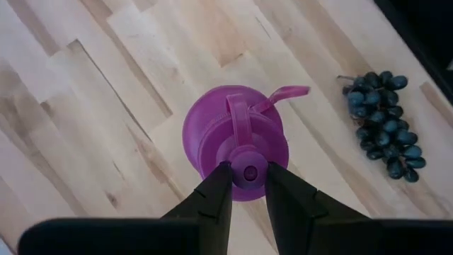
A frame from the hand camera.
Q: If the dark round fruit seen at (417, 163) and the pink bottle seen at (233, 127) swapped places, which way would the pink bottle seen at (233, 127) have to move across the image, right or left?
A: right
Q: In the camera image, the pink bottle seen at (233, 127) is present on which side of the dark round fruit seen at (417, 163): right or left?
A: left
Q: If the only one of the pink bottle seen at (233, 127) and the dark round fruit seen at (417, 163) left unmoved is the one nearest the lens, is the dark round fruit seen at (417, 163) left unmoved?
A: no
